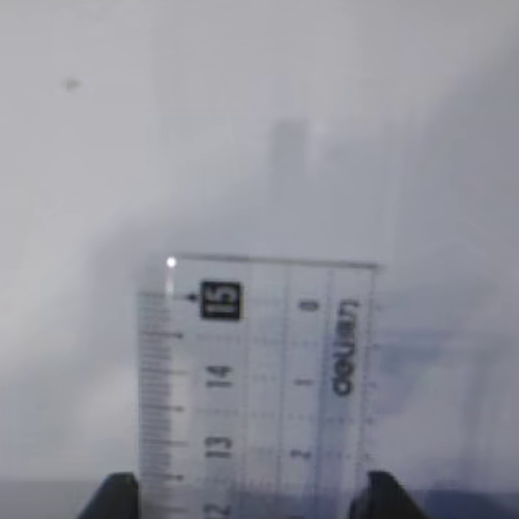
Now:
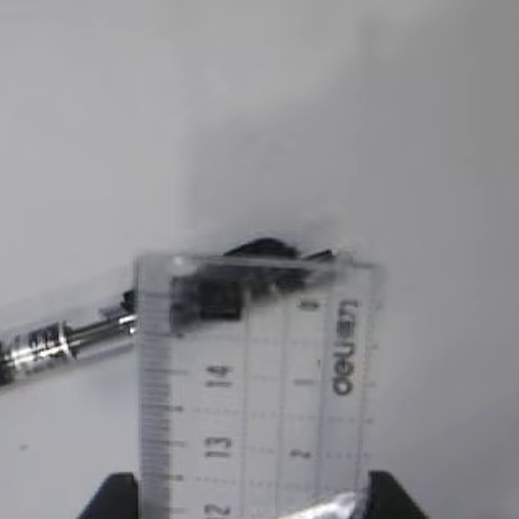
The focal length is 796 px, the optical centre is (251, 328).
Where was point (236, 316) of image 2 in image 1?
moved
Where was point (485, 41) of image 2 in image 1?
out of view
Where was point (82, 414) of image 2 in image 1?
[186, 50]
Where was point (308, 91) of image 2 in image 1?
out of view
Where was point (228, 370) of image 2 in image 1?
moved
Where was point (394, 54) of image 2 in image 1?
out of view
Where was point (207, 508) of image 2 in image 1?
moved
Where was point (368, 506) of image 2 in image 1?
on the gripper
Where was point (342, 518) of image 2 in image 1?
moved
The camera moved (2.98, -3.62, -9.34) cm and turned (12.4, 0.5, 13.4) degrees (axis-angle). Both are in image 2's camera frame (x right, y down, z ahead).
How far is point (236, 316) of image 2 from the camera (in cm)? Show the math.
In image 1: it moved, so can't triangulate
Estimated depth ≈ 10.2 cm
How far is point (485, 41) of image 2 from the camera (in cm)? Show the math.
In image 1: out of view, so can't triangulate
Estimated depth ≈ 21.0 cm
